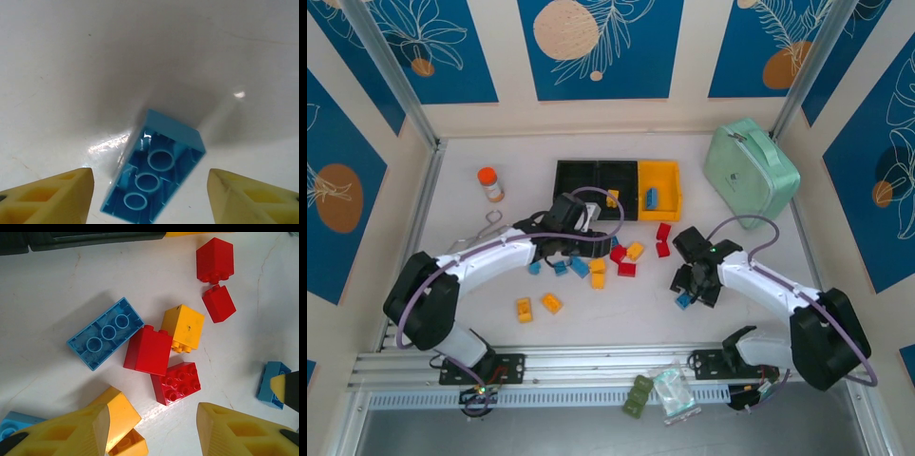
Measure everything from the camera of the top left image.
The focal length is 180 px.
Euclidean distance, fingertips → the light-blue brick at (161,168) in centimetres? A rough figure will do.
Answer: Roughly 1 centimeter.
